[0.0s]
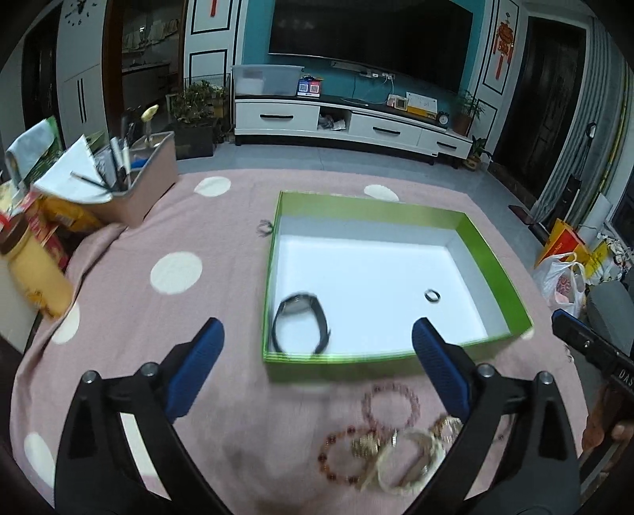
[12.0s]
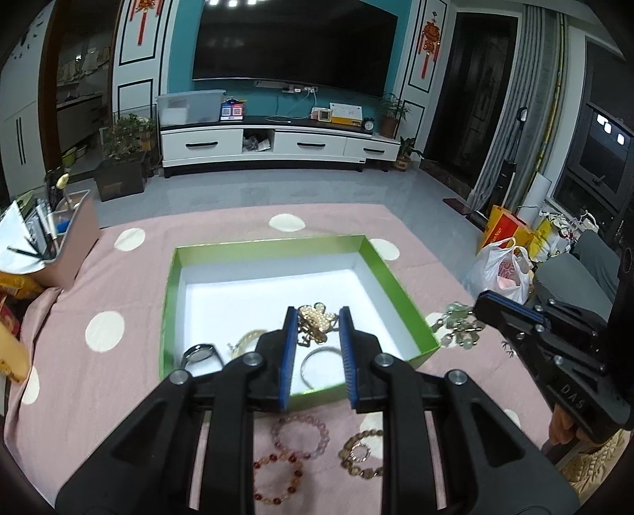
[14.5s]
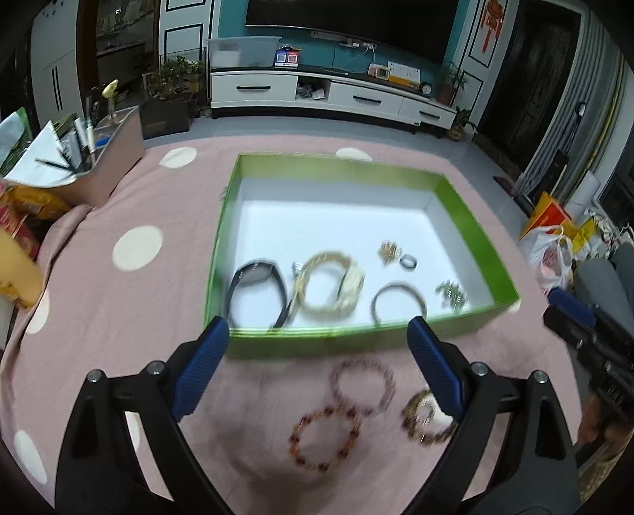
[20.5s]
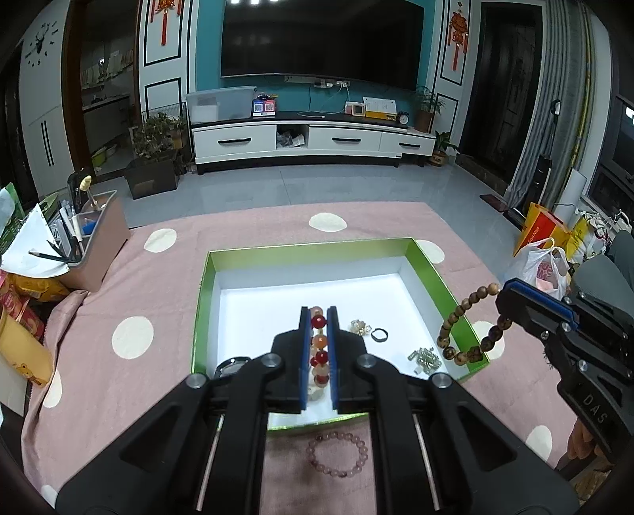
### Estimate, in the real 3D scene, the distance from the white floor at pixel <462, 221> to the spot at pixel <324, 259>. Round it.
1.50 meters

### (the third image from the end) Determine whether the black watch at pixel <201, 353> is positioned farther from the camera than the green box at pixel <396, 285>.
No

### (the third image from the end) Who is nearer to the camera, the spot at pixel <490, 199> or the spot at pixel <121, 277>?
The spot at pixel <121, 277>

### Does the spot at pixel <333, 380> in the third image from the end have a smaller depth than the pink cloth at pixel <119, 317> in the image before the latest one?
No

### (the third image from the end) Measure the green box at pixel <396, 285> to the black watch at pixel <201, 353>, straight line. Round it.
0.25 meters

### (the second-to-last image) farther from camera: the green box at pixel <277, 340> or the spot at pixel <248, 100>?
The spot at pixel <248, 100>

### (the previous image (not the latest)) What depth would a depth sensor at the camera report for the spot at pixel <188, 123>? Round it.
1.32 meters

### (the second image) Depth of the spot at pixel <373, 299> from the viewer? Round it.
0.36 meters

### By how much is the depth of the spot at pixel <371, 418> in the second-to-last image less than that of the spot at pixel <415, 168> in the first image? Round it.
1.64 meters

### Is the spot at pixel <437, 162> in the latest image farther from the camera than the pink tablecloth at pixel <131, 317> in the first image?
Yes

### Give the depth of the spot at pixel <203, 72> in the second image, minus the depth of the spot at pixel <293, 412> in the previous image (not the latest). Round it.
1.14 meters

